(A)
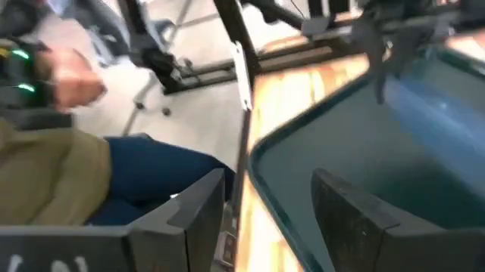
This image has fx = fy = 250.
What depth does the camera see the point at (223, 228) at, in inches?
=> 16.8 inches or so.
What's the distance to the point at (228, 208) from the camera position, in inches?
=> The camera is 17.7 inches from the point at (228, 208).
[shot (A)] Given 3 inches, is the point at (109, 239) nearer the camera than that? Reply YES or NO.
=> YES.
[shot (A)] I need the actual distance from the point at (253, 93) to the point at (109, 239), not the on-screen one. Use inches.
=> Close to 23.3 inches.
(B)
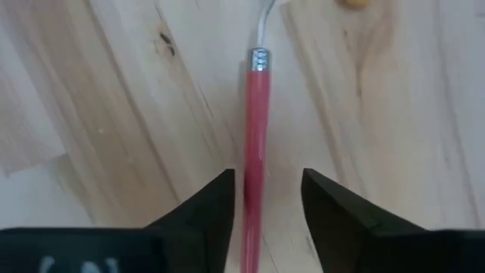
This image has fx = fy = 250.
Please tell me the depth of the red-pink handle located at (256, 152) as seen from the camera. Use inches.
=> The depth is 4.4 inches.
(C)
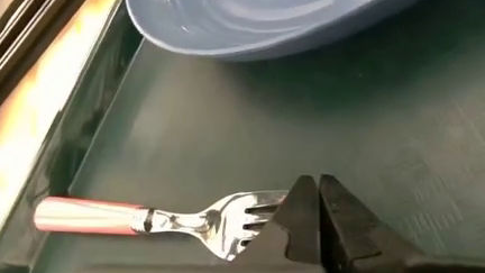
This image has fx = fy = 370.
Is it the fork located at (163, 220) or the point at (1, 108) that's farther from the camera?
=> The point at (1, 108), by depth.
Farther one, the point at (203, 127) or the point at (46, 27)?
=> Looks like the point at (46, 27).
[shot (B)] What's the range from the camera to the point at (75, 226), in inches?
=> It's about 4.2 inches away.
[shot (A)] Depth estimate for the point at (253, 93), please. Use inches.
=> The depth is 24.1 inches.
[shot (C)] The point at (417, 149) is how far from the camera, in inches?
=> 4.5 inches or so.
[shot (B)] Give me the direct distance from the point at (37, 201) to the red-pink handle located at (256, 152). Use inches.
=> Looks like 3.8 inches.
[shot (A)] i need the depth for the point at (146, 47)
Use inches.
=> Depth: 25.2 inches.
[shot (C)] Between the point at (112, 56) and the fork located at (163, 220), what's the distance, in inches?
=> Estimated: 5.3 inches.
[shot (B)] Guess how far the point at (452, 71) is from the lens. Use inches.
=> Looks like 4.9 inches.
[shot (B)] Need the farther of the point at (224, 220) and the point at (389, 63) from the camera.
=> It's the point at (389, 63).
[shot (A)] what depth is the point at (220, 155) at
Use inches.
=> I'd estimate 63.6 inches.
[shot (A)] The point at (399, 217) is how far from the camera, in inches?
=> Around 2.5 inches.
